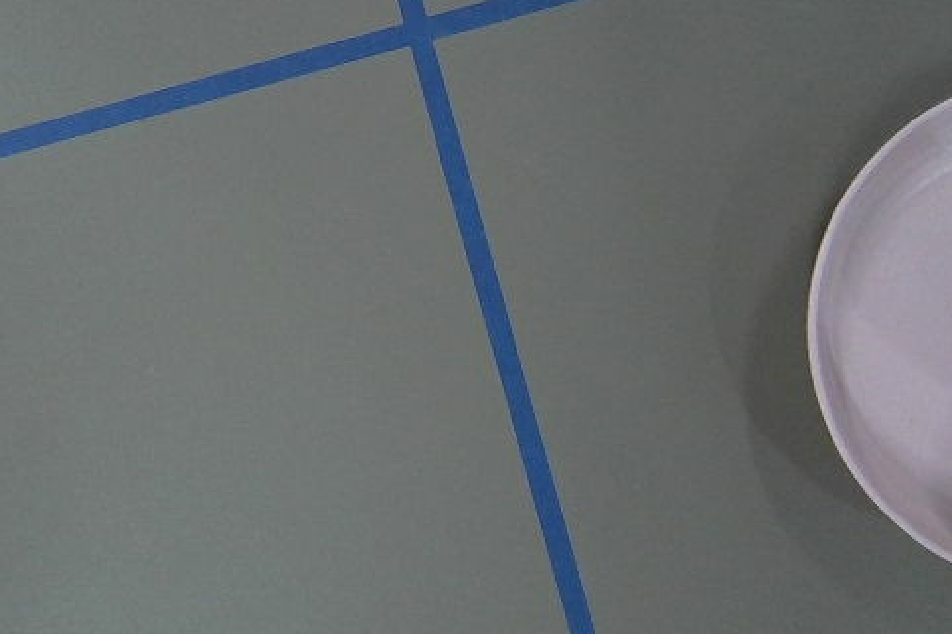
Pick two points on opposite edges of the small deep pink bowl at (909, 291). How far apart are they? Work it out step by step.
Physical size ≈ 15.6 cm
Edges: (907, 125), (907, 532)
Size in pixels = 532 - 125 = 407 px
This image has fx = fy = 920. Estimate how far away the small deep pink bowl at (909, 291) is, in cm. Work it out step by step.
Depth = focal length × physical size / size in pixels = 920 × 15.6 / 407 = 35.3 cm
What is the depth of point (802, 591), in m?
0.376
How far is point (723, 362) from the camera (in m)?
0.379
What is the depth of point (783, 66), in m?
0.381
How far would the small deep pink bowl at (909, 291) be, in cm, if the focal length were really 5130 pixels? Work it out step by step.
Depth = focal length × physical size / size in pixels = 5130 × 15.6 / 407 = 196.6 cm
